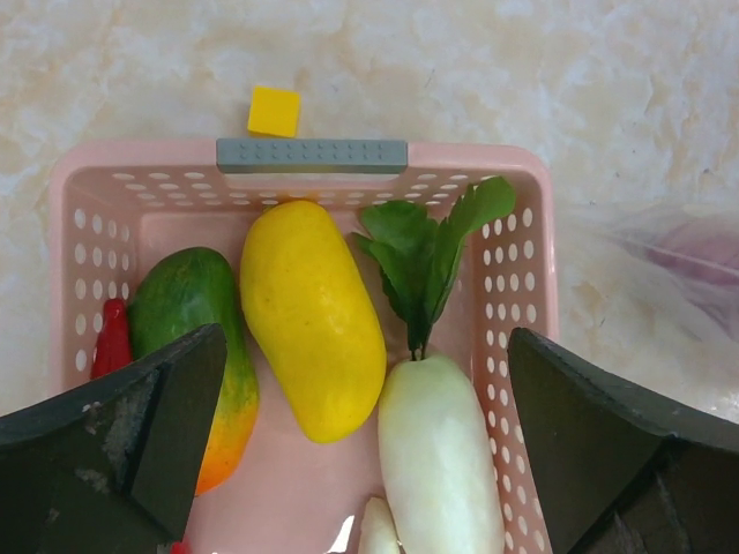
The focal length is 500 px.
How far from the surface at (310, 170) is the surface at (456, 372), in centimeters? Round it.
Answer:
12 cm.
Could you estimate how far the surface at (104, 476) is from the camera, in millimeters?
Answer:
82 mm.
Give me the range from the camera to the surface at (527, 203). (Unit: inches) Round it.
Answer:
9 in.
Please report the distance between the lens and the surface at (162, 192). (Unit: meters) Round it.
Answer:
0.23 m.
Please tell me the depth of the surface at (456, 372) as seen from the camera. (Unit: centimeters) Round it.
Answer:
26 cm.
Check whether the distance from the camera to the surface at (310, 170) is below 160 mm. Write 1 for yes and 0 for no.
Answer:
0
